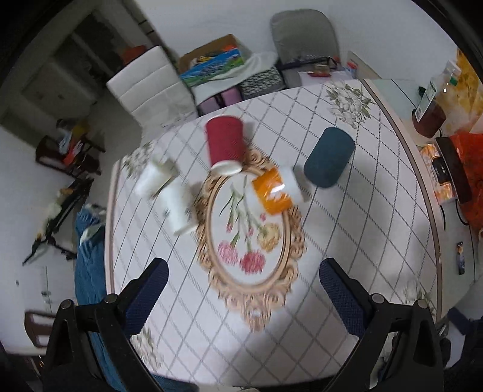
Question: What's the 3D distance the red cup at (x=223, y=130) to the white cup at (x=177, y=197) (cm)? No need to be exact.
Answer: 17

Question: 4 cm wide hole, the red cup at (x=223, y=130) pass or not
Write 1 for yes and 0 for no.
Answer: 0

